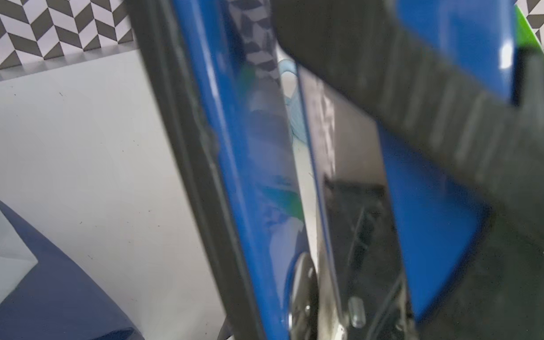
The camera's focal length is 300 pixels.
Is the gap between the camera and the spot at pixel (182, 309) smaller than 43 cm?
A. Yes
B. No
A
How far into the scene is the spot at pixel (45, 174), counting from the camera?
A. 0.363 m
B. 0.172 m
A
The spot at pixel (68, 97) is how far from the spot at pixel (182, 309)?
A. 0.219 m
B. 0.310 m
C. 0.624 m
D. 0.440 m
B
